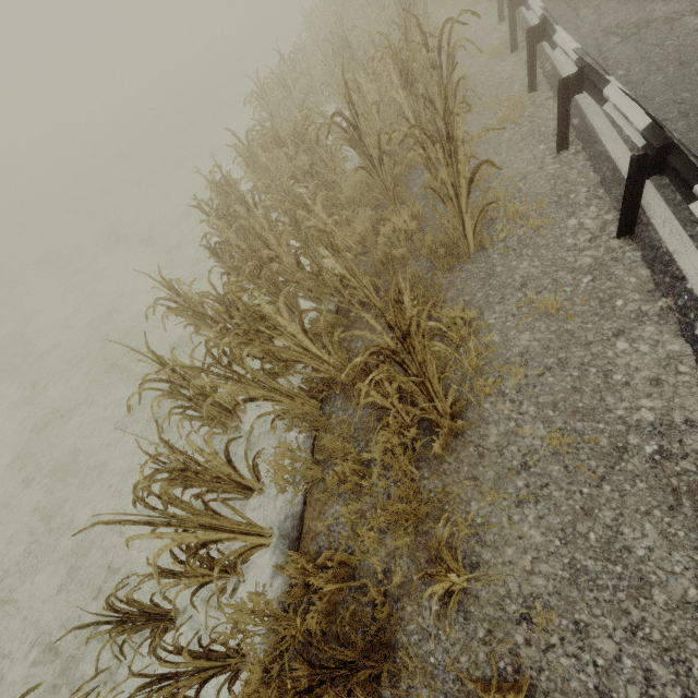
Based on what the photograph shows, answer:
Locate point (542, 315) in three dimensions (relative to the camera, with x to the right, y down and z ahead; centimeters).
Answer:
(197, -34, 355)

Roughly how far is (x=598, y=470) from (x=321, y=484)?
2.45 metres

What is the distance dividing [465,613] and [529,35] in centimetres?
752

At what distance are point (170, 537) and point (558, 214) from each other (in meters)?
5.35

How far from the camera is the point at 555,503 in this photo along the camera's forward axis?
8.64 ft

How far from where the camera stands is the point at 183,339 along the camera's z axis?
7258 millimetres

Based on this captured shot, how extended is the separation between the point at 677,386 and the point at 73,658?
22.8 feet

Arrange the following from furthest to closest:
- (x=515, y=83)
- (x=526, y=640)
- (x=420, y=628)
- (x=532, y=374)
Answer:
(x=515, y=83), (x=532, y=374), (x=420, y=628), (x=526, y=640)

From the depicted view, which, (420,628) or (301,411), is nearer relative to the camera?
(420,628)

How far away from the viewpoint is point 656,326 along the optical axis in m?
2.99

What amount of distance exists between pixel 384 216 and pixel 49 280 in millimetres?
16050

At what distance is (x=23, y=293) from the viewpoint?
15234mm

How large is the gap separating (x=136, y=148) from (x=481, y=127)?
26715 millimetres

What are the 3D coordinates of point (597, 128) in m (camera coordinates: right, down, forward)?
(3.24, -2.88, 4.56)

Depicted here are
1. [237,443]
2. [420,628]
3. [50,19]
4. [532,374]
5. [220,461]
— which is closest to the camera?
[420,628]

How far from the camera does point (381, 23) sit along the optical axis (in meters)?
11.1

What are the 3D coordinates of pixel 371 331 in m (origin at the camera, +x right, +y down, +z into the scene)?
(0.28, -0.23, 4.44)

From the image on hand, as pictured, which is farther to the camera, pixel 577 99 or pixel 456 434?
pixel 577 99

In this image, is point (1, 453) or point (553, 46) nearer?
point (553, 46)

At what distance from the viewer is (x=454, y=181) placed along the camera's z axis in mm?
3723

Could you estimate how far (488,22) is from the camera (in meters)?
8.59

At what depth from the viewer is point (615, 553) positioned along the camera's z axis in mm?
2344

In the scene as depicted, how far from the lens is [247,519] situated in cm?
367
